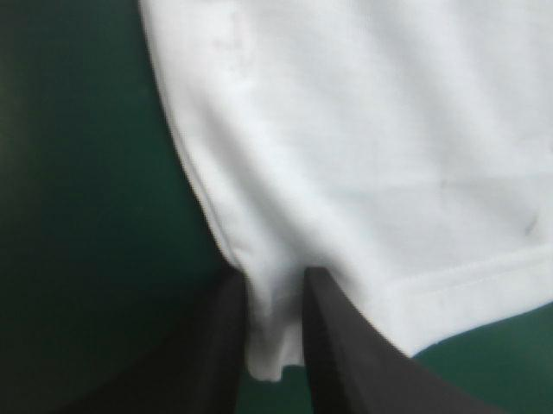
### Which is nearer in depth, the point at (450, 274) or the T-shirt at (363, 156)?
T-shirt at (363, 156)

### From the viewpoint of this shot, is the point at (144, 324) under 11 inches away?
Yep.

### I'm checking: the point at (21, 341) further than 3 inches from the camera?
Yep.

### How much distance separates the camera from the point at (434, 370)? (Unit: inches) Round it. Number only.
6

